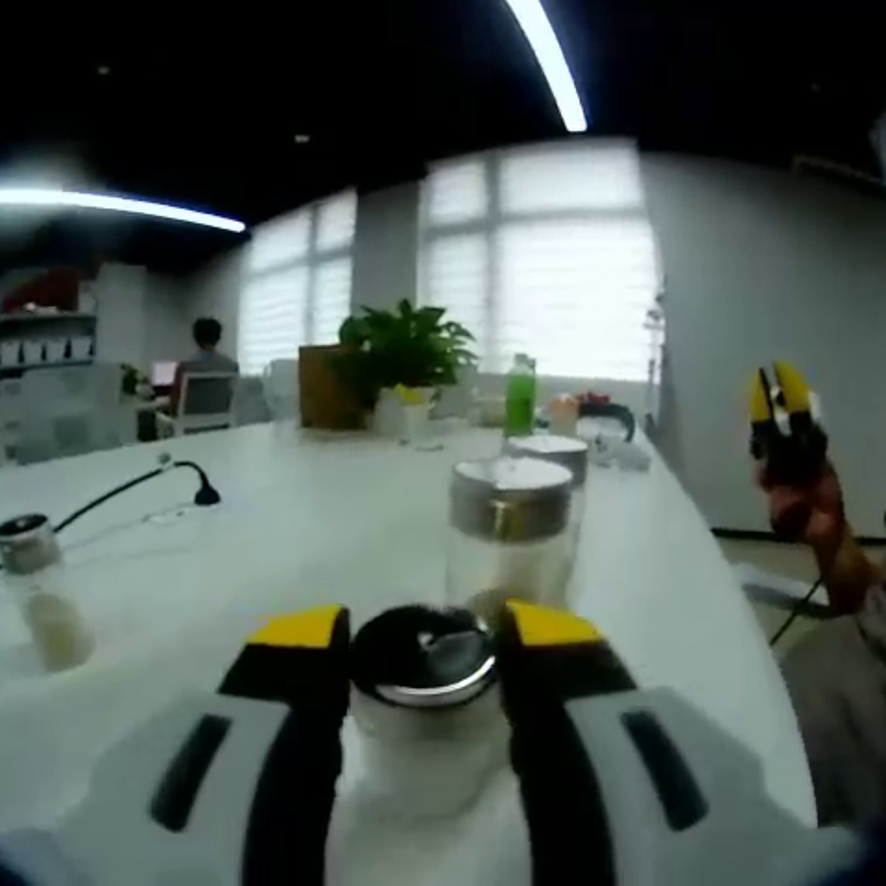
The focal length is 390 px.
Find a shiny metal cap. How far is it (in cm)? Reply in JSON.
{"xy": [504, 499], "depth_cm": 15.0}
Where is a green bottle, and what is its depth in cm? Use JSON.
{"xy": [521, 377], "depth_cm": 80.1}
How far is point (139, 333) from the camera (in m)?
3.845
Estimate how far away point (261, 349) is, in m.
3.787
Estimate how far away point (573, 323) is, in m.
2.284
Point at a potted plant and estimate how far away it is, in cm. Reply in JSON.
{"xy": [414, 349], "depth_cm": 99.0}
